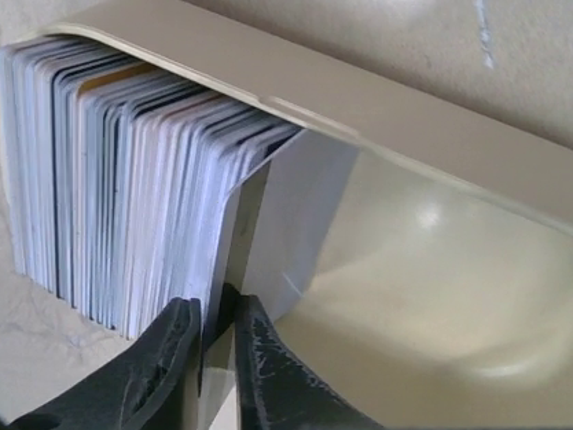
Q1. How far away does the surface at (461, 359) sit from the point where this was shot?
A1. 8.2in

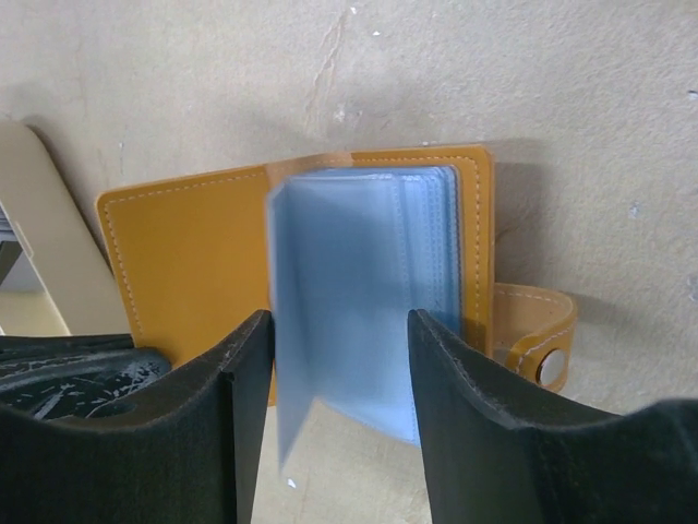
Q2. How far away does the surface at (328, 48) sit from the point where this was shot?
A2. 6.8in

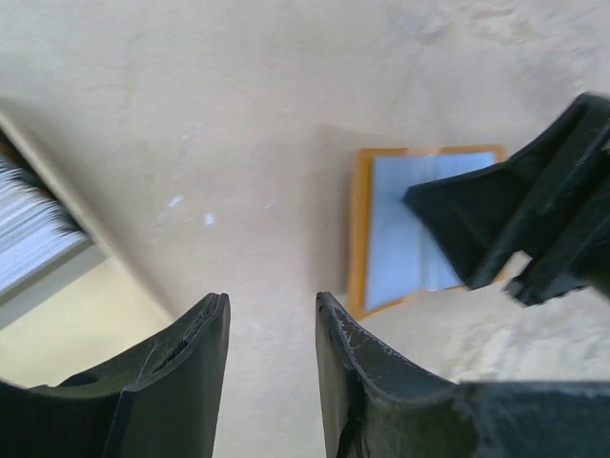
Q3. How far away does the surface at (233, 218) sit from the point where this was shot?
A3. 9.5in

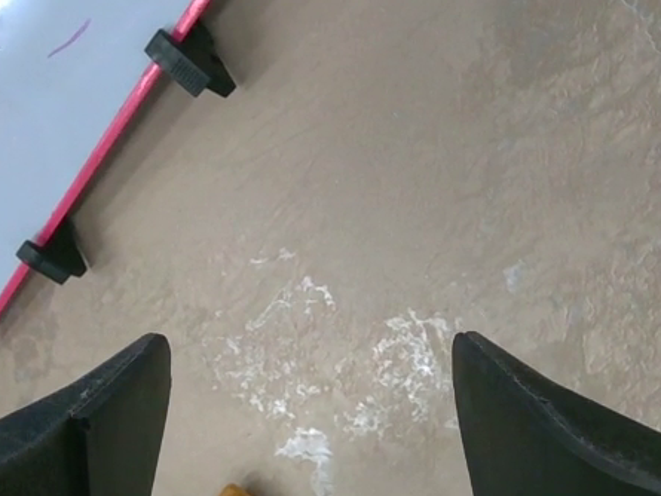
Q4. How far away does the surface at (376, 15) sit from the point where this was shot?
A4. 11.0in

